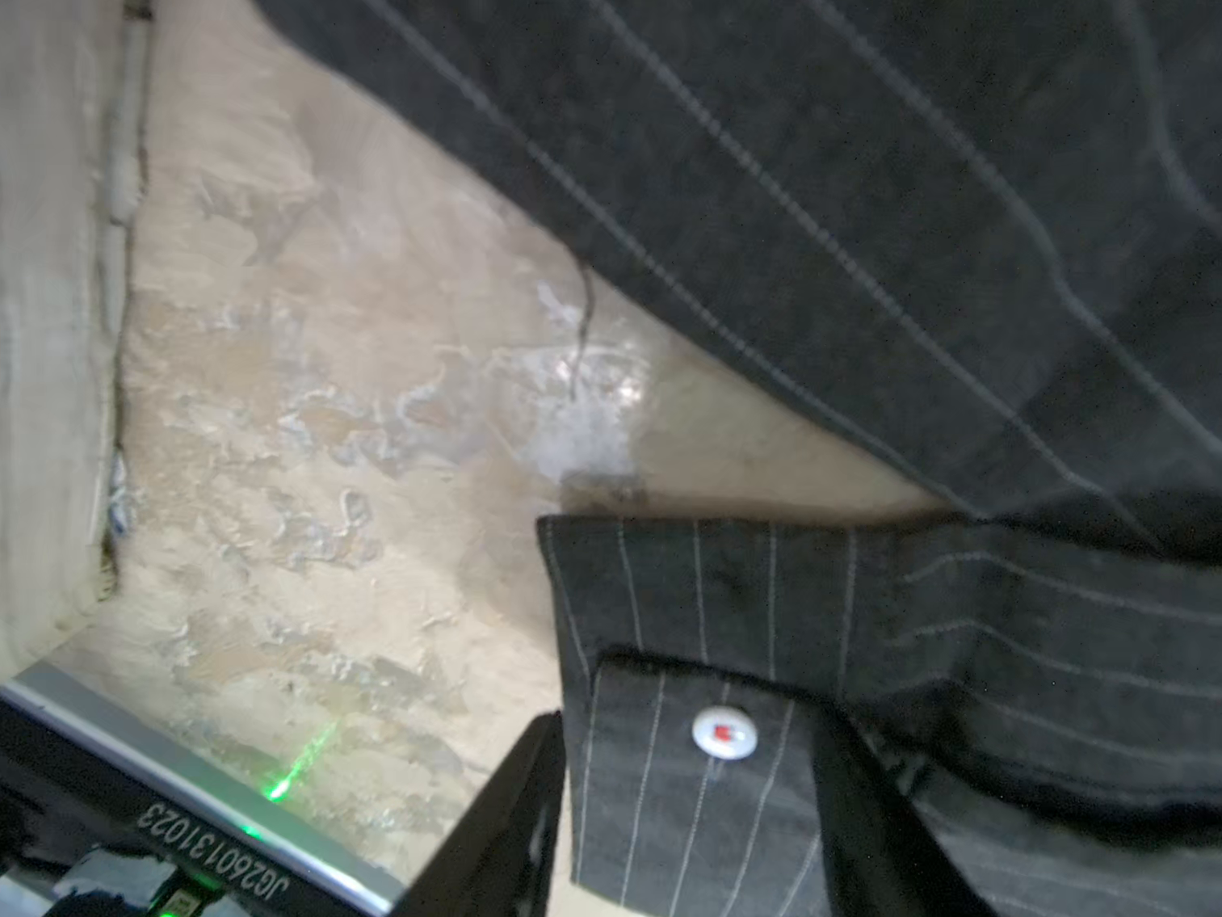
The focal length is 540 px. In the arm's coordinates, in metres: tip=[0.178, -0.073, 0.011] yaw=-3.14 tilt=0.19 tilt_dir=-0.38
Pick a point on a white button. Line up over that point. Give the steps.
White button: pixel (723, 733)
Spot straight below the gripper: (684, 751)
Offset right in the image ≈ 0.006 m
Offset up in the image ≈ 0.007 m
Image right, in the arm's axes = (cos(yaw), sin(yaw)) = (cos(-3.14), sin(-3.14)) = (-1.000, -0.002)
Image up, in the arm's axes = (-sin(yaw), cos(yaw)) = (0.002, -1.000)
Move = offset right × image right + offset up × image up = 0.006 × (-1.000, -0.002) + 0.007 × (0.002, -1.000) = (-0.006, -0.007) m
Goal = tip + move = (0.178, -0.073) + (-0.006, -0.007) = (0.172, -0.080) m
Length of the move = √((-0.006)² + (-0.007)²) = 0.009 m
Lined up already (within 0.02 m)? 0.009 < 0.02, so yes
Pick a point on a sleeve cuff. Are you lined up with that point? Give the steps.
Sleeve cuff: pixel (699, 589)
Spot straight below the gripper: (684, 751)
Offset right in the image ≈ 0.002 m
Offset up in the image ≈ 0.032 m
Image right, in the arm's axes = (cos(yaw), sin(yaw)) = (cos(-3.14), sin(-3.14)) = (-1.000, -0.002)
Image up, in the arm's axes = (-sin(yaw), cos(yaw)) = (0.002, -1.000)
Move = offset right × image right + offset up × image up = 0.002 × (-1.000, -0.002) + 0.032 × (0.002, -1.000) = (-0.002, -0.032) m
Goal = tip + move = (0.178, -0.073) + (-0.002, -0.032) = (0.176, -0.105) m
Length of the move = √((-0.002)² + (-0.032)²) = 0.032 m
Lined up (within 0.02 m)? 0.032 ≥ 0.02, so no
